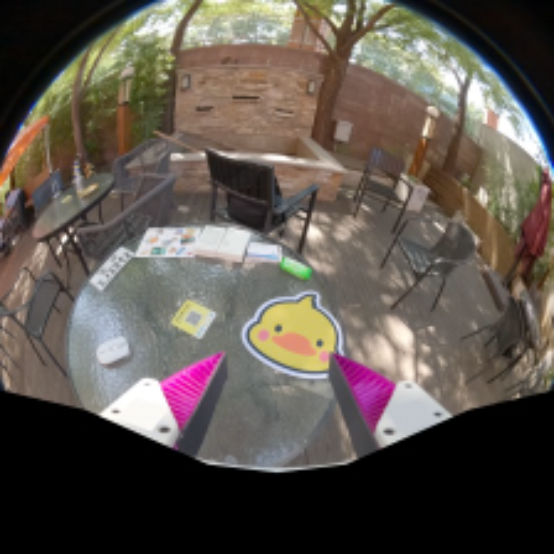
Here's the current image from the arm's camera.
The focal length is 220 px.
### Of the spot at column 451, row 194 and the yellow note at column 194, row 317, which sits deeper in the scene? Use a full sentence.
Comparing how far the spot at column 451, row 194 and the yellow note at column 194, row 317 are from the camera, the farther is the spot at column 451, row 194.

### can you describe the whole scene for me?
it's a fisheye view of a shaded outdoor patio with dark chairs, glass-topped tables, trees and a stone wall at the back. on the nearest table there's a yellow duck face, some books or booklets, a yellow card with a square code, a bright green item and a white rounded object. two gripper fingers with bright pink inner surfaces reach in from the bottom.

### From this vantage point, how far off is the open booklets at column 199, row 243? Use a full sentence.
The image puts the open booklets at column 199, row 243 at a depth of 61.8cm.

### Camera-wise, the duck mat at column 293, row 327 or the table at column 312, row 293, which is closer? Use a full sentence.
Of the two, the duck mat at column 293, row 327 and the table at column 312, row 293, the one nearest the camera is the duck mat.

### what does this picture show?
a gripper with pink-lined fingers over a glass patio table that has a duck face cutout, some booklets and a few small items on it.

